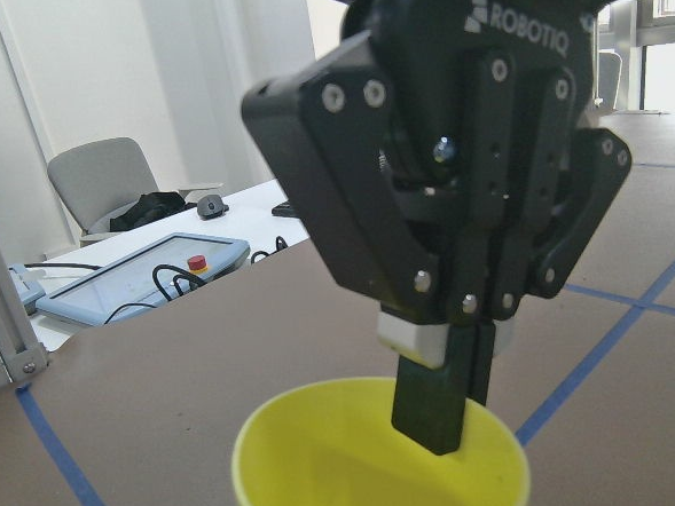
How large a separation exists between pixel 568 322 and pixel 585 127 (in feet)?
1.029

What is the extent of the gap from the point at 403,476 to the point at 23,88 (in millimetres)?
2393

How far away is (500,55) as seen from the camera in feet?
0.408

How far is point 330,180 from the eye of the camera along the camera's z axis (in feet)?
0.369

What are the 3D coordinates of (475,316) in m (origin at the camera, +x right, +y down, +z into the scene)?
(0.037, 0.017, 0.144)

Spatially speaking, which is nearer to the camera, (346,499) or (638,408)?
(346,499)

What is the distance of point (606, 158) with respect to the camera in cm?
16.2

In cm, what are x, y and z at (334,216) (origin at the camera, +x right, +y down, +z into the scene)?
(-0.1, -0.8, 12.1)

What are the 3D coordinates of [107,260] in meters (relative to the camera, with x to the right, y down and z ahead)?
(-0.454, 0.015, 1.048)

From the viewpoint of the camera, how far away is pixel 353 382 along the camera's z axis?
0.167 m

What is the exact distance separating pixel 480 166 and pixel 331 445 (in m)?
0.096

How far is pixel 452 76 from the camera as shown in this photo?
123 millimetres

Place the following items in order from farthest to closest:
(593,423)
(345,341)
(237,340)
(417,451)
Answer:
(237,340)
(345,341)
(593,423)
(417,451)

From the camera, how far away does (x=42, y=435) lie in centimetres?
40.4

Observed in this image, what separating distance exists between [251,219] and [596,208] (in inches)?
41.00

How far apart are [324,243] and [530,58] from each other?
71 millimetres

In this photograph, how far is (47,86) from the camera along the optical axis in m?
2.132

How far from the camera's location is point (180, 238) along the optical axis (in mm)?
1032

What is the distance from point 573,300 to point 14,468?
0.459 meters

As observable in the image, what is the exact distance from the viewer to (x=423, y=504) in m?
0.161

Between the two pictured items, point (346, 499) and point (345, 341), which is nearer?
point (346, 499)

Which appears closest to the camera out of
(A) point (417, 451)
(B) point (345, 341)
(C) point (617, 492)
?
(A) point (417, 451)

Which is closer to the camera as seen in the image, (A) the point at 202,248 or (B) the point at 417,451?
(B) the point at 417,451
